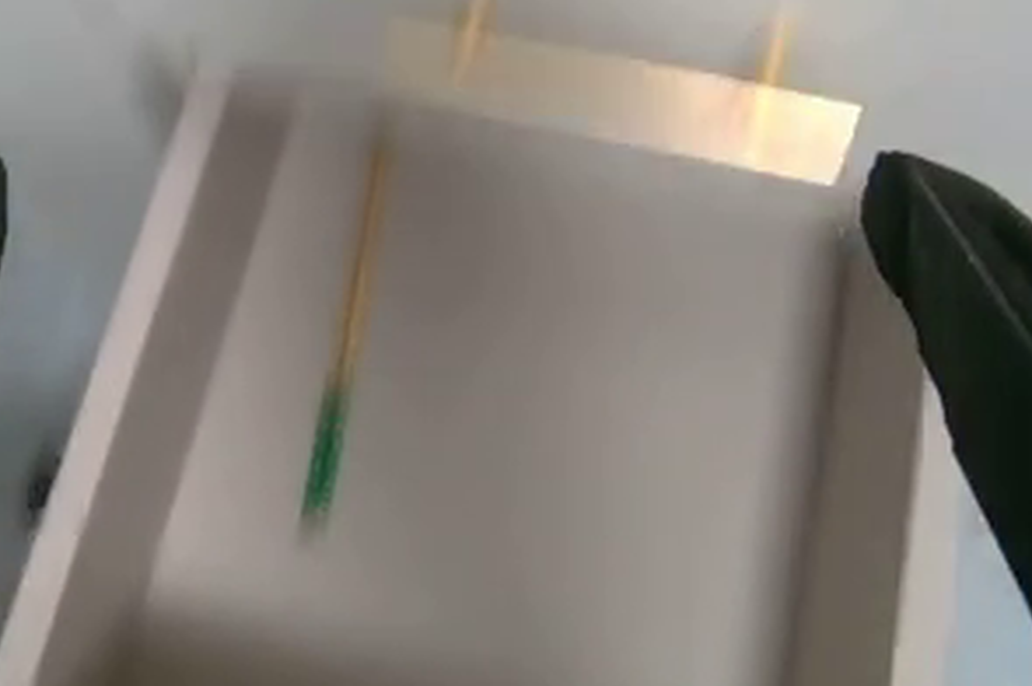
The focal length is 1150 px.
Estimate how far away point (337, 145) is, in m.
0.657
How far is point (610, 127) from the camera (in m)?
0.381
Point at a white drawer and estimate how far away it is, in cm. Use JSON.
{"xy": [599, 621], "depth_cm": 57.4}
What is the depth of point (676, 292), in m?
0.623
